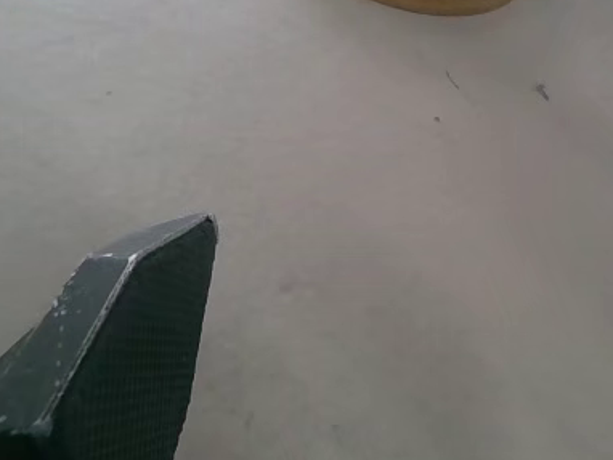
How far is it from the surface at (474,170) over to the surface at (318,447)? 3.9 in
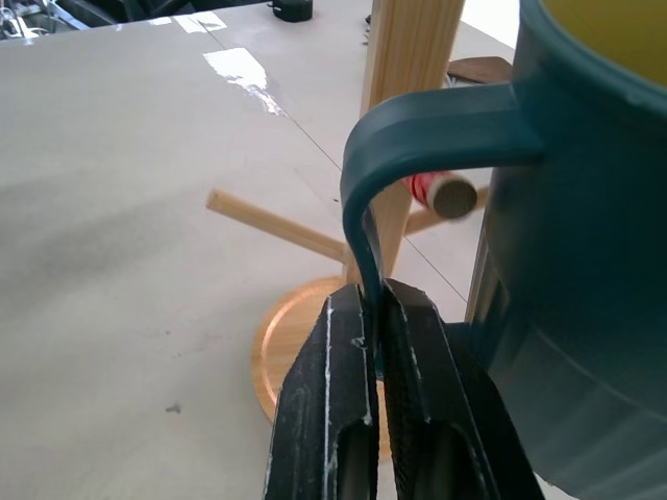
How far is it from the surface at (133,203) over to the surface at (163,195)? 1.0 in
